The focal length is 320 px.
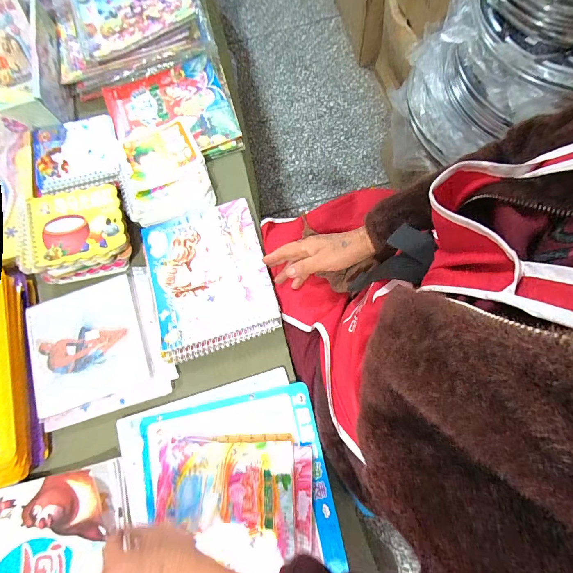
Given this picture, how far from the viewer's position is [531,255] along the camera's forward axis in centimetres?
19.6

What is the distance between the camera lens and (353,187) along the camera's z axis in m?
1.169

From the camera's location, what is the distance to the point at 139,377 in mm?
495

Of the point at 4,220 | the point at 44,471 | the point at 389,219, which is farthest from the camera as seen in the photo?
the point at 4,220

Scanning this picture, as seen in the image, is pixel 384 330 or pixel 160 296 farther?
pixel 160 296

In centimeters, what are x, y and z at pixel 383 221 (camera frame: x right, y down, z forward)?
(12.6, -8.5, 41.8)

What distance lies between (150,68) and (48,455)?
70.1cm

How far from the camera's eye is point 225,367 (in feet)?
1.643

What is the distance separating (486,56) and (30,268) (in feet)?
3.025

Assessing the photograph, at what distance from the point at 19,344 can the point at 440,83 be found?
103.7 cm

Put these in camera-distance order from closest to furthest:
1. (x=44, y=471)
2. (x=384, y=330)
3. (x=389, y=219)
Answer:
(x=384, y=330) → (x=389, y=219) → (x=44, y=471)

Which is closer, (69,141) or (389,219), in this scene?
(389,219)

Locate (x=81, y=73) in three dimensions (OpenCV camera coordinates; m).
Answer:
(-0.393, -0.408, 0.619)

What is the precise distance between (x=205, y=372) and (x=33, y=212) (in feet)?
1.224

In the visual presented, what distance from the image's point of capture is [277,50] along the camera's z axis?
1305mm

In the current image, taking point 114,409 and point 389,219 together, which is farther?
point 114,409

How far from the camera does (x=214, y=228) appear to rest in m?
0.542

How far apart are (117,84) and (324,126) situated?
77.7 centimetres

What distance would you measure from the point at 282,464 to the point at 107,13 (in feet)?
2.774

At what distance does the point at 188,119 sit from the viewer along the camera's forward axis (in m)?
0.606

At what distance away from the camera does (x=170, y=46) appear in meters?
0.617

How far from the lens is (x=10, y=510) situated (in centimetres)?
44.7

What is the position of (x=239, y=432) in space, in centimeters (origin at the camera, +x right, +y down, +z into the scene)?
(-6.7, 21.1, 46.8)
